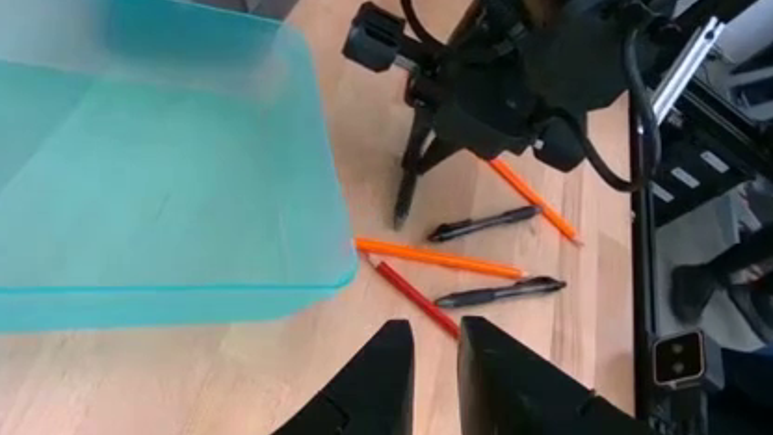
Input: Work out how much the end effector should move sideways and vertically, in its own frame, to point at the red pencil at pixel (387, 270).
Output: It's 0.1 centimeters right and 10.9 centimeters down.
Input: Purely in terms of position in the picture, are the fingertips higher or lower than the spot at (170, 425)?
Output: The fingertips are higher in the picture.
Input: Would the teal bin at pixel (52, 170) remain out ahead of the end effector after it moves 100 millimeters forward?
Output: Yes
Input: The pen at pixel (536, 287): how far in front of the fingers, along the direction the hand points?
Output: Roughly 35.4 centimeters ahead of the tips.
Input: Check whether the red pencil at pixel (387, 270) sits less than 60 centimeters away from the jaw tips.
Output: Yes
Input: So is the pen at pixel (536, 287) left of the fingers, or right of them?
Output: The answer is right.
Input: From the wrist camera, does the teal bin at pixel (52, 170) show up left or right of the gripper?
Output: The answer is left.
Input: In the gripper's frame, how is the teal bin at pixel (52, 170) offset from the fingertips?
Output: It's 19.2 centimeters left, 2.3 centimeters down and 23.7 centimeters forward.
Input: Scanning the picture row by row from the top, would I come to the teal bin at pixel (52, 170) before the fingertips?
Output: Yes.
